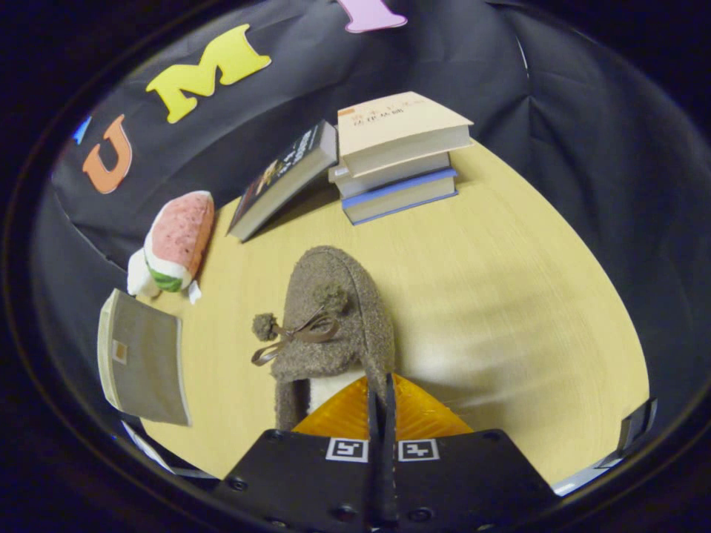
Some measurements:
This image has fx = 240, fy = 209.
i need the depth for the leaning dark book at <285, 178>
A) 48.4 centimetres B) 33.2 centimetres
B
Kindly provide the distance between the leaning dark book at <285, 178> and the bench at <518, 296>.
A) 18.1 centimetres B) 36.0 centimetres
B
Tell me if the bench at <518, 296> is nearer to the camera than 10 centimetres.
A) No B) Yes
A
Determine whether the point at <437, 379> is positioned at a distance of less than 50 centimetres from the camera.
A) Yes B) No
A
